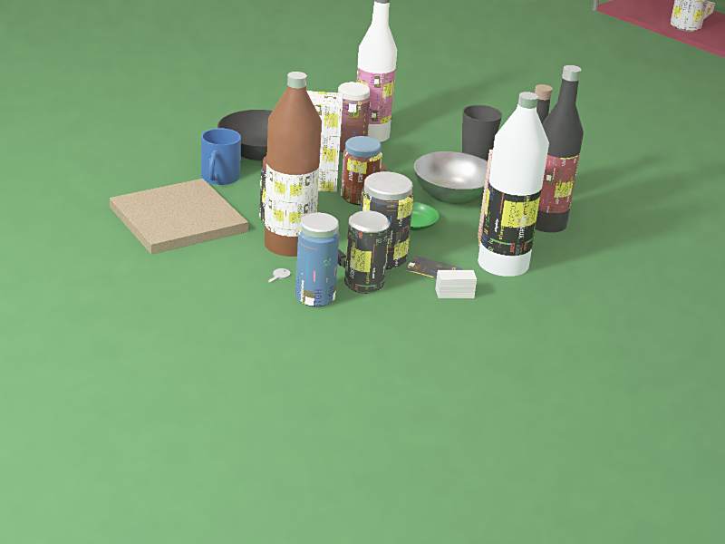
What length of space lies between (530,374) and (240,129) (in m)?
0.897

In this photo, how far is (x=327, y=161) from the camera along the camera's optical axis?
2.259 m

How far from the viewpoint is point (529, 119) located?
195.1cm

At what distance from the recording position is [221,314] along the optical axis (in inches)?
75.42

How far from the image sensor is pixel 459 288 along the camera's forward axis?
6.542 feet

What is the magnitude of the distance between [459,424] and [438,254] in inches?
18.53

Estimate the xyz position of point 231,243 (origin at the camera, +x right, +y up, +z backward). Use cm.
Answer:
(-22.5, 4.9, -210.4)

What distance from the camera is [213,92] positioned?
8.678 feet

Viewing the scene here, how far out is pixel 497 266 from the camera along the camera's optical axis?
81.40 inches

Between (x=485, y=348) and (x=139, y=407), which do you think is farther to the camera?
(x=485, y=348)

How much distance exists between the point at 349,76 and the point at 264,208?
726mm

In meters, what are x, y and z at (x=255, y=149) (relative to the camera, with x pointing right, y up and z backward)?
(-0.203, 0.233, -2.319)

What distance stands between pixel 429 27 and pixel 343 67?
37.1 centimetres

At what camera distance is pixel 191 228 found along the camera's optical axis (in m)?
2.098

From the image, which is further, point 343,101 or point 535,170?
point 343,101

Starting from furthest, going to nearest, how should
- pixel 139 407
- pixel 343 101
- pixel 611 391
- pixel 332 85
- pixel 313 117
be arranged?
pixel 332 85 > pixel 343 101 > pixel 313 117 > pixel 611 391 > pixel 139 407

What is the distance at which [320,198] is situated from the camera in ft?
7.440
